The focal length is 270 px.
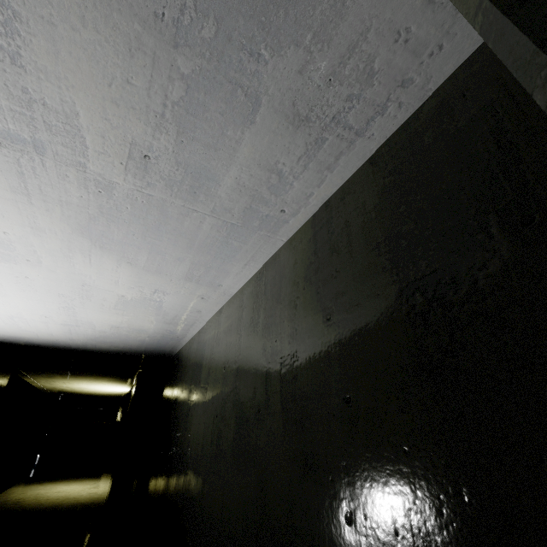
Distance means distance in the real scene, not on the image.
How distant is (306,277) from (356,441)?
1.10 metres

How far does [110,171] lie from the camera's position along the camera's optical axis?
1919mm

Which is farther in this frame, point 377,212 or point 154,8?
point 377,212

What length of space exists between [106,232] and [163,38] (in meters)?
1.77

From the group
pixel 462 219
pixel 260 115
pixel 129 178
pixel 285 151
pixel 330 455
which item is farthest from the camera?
pixel 129 178

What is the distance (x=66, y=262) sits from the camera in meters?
2.98

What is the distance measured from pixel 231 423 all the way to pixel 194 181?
86.7 inches

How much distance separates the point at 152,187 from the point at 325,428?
1.98m

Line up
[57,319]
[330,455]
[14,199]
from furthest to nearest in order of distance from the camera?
[57,319] → [14,199] → [330,455]

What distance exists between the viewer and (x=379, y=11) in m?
1.17

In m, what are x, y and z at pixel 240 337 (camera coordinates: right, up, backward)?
(-0.36, -0.69, -2.97)

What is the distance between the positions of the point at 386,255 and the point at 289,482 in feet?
4.80

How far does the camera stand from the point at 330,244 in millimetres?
1909

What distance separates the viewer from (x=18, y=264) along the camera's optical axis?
3.02m

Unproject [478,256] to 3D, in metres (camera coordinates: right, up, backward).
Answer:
(0.77, 0.06, -1.03)

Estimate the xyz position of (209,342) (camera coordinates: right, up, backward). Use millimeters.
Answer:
(-933, -1008, -4008)

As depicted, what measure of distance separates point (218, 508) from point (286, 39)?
3.39m

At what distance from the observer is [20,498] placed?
8.68 meters

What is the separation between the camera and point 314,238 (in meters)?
2.11

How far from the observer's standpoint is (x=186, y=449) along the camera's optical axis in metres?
3.68

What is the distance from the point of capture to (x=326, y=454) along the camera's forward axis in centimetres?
145

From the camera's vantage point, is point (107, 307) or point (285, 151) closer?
point (285, 151)

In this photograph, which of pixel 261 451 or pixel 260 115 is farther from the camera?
pixel 261 451
